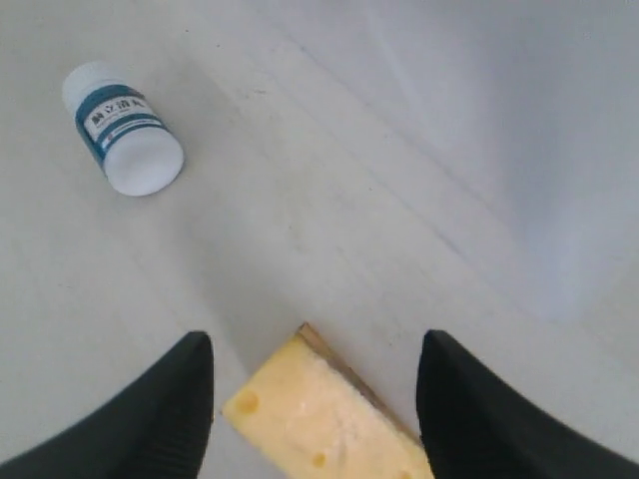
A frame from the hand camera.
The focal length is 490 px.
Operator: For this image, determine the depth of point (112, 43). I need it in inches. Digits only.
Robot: 11.3
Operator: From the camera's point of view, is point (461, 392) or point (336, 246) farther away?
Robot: point (336, 246)
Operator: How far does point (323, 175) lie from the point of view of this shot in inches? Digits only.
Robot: 8.4
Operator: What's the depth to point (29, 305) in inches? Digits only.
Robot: 9.3
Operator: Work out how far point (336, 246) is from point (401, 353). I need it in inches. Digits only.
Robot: 1.9
